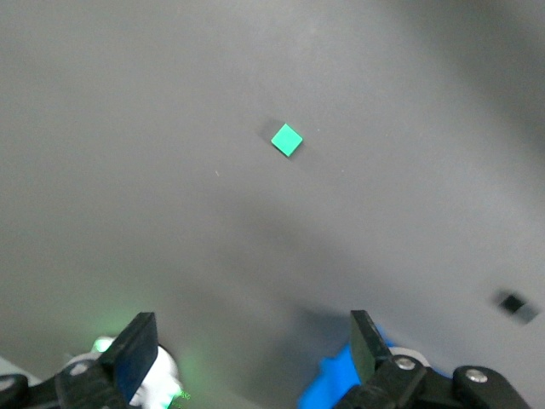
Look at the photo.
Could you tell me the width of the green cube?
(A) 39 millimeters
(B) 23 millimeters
A
